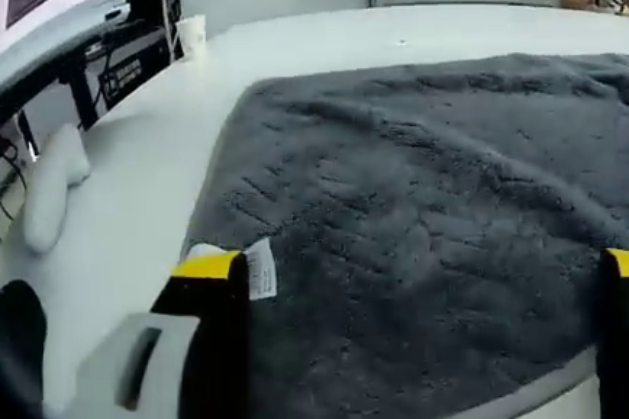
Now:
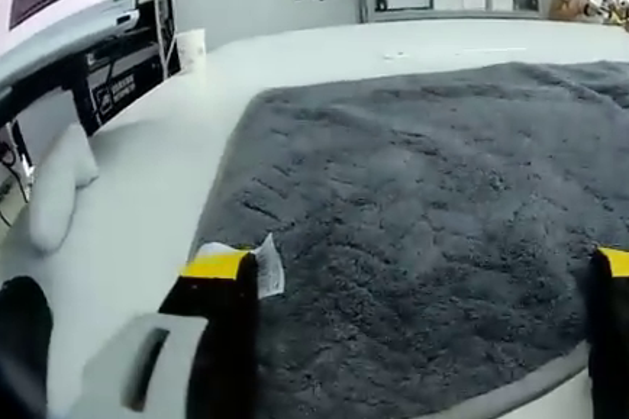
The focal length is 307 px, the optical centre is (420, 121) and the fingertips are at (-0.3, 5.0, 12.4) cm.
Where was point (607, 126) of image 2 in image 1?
[610, 125]
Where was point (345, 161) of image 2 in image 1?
[337, 159]
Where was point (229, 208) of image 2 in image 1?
[219, 208]
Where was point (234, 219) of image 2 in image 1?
[224, 221]
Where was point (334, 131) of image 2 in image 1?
[326, 126]
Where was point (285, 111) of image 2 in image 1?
[276, 104]
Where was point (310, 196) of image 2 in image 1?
[301, 197]
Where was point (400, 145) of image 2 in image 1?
[395, 143]
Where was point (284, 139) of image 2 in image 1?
[275, 135]
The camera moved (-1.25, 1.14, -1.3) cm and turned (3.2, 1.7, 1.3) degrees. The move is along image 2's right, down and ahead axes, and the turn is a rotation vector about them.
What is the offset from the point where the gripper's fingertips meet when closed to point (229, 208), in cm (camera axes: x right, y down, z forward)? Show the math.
Same point in image 1: (219, 208)
Lens distortion: too large to triangulate
Depth by eye ≈ 13.8 cm
Right of the camera ≈ -10.3 cm
Down from the camera ≈ 4.7 cm
Offset = (right, down, depth) − fingertips = (-10.3, 4.7, 13.8) − (-0.3, 5.0, 12.4) = (-10.0, -0.3, 1.4) cm
Would the fingertips close on that exact spot? no
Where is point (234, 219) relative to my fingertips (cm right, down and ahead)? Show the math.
Same point in image 1: (224, 221)
Lens distortion: too large to triangulate
Depth by eye ≈ 13.1 cm
Right of the camera ≈ -9.6 cm
Down from the camera ≈ 5.0 cm
Offset = (right, down, depth) − fingertips = (-9.6, 5.0, 13.1) − (-0.3, 5.0, 12.4) = (-9.3, 0.0, 0.7) cm
Would the fingertips close on that exact spot? no
